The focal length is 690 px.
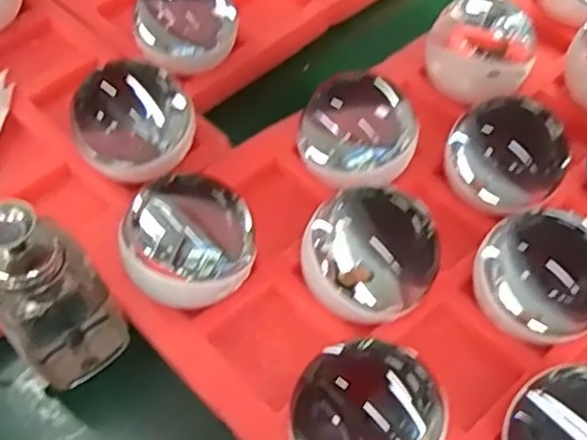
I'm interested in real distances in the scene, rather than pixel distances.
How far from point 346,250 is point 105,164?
17.4 centimetres

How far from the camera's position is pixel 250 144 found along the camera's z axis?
481 mm

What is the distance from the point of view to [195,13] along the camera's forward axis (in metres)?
0.527

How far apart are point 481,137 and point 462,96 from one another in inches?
2.58

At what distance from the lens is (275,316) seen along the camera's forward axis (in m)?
0.405

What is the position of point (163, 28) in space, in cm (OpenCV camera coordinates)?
(-9.5, -14.0, 52.2)

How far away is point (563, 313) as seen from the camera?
14.69 inches

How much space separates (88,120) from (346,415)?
250mm

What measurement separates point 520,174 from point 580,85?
12.3cm

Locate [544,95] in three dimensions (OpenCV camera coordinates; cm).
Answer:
(19.0, -9.4, 53.1)

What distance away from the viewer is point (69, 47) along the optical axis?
556 mm

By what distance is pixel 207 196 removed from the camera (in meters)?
0.403

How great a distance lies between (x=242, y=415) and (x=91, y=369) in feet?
0.320

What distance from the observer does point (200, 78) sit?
1.777ft

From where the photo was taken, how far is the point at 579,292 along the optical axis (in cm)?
37.7

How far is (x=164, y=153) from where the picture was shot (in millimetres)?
442

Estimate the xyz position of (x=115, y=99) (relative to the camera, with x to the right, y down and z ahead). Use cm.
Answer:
(-11.2, -7.4, 44.2)
